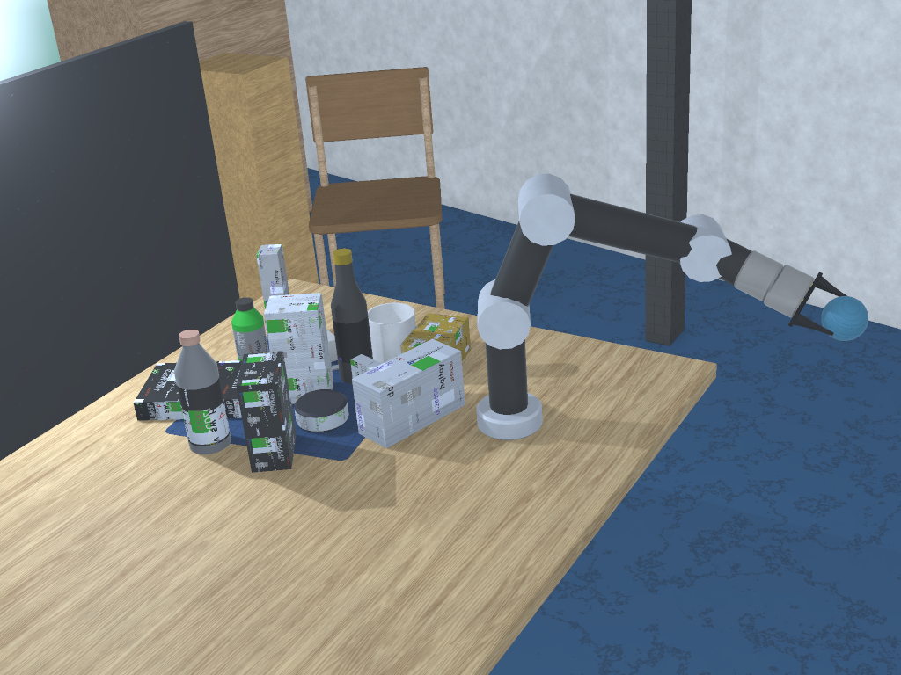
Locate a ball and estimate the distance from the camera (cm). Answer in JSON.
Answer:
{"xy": [845, 318], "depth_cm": 169.2}

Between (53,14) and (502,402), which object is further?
(53,14)

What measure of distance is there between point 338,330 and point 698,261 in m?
0.60

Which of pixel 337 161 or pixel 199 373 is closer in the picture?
pixel 199 373

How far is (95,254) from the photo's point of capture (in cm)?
214.3

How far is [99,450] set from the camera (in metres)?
1.84

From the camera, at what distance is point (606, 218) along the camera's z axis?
65.79 inches

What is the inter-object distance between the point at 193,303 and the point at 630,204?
2416mm

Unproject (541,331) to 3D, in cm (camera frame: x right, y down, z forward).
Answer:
(16.4, -1.0, 209.8)

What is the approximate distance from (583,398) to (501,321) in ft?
0.86

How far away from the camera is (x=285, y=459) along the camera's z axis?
174.6 centimetres

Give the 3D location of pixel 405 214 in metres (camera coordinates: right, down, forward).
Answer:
(-0.149, -0.407, 3.830)

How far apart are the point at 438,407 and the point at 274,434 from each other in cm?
27.2

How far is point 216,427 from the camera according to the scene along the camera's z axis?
1.80 m

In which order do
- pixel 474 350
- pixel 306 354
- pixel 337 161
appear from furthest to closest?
pixel 337 161
pixel 474 350
pixel 306 354

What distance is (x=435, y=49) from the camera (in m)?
4.84

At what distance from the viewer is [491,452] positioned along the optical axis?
1758 millimetres

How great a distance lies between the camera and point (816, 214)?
153.44 inches
